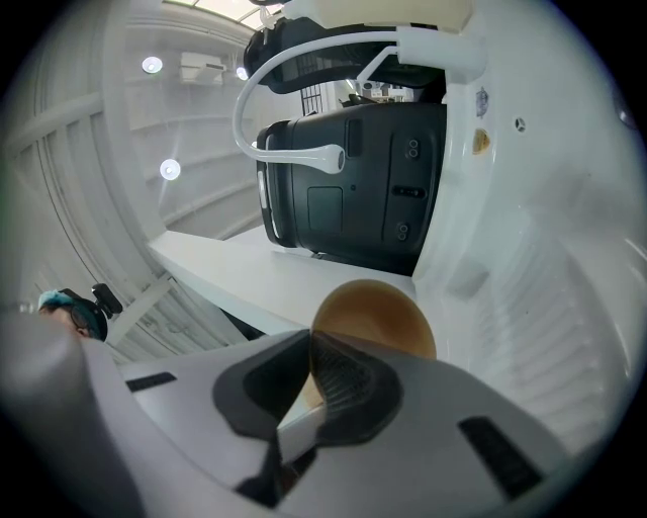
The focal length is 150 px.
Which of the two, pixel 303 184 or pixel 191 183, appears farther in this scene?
pixel 191 183

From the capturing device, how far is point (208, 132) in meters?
3.23

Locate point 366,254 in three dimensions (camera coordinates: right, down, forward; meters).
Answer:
(0.168, -0.011, 0.514)

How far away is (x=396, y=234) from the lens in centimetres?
42.9

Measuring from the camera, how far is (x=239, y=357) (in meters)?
0.06

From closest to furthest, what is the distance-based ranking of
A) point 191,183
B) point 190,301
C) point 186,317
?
point 190,301
point 186,317
point 191,183

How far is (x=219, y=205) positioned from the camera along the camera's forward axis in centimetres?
440.4

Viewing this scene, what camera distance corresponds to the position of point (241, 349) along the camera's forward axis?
0.07 metres

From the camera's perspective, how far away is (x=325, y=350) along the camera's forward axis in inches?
3.70

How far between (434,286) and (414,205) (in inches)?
9.17

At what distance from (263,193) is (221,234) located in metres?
5.15

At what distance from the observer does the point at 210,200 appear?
4095 millimetres

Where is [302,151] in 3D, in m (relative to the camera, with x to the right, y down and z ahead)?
(-0.016, -0.112, 0.141)

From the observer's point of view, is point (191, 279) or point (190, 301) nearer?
point (191, 279)

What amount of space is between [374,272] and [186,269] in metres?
0.75

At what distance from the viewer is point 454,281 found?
0.675 ft

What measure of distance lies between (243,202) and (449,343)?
623.4 cm
